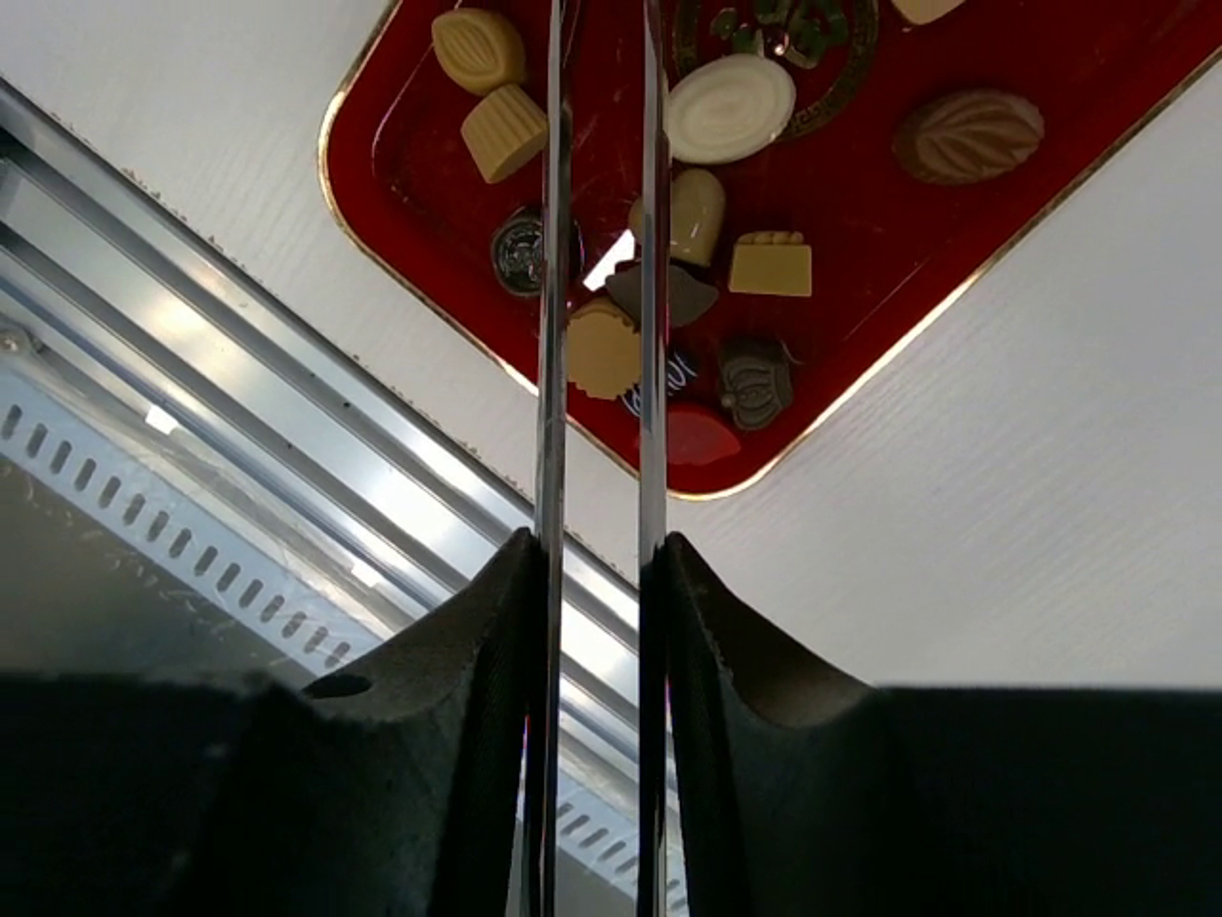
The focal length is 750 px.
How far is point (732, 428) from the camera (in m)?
0.240
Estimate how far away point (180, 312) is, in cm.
26.1
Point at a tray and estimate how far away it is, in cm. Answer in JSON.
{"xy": [902, 243], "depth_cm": 22.0}
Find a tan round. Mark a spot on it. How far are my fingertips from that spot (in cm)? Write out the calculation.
Where the fingertips would meet: pixel (599, 548), depth ≈ 14.9 cm
Tan round: pixel (604, 342), depth ≈ 22.6 cm
Ahead = object depth − fingertip depth = 22.6 − 14.9 = 7.7 cm
Right of the fingertips ≈ 0.0 cm
Down from the fingertips ≈ -5.2 cm
Distance = √(ahead² + right² + down²) = √(7.7² + 0.0² + (-5.2)²) = 9.3 cm
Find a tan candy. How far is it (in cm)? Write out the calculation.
Pixel: (506, 125)
Edges: (472, 157), (537, 105)
Size in the image = √((537 − 472)² + (157 − 105)²) = 83 px
Physical size ≈ 2.3 cm
Distance = focal length × physical size / size in the image = 750 × 2.3 / 83 = 20.8 cm
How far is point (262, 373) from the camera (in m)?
0.266
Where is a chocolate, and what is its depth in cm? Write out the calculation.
Pixel: (757, 386)
Edges: (757, 339), (757, 428)
Size in the image = 428 − 339 = 89 px
Physical size ≈ 2.8 cm
Distance = focal length × physical size / size in the image = 750 × 2.8 / 89 = 23.6 cm
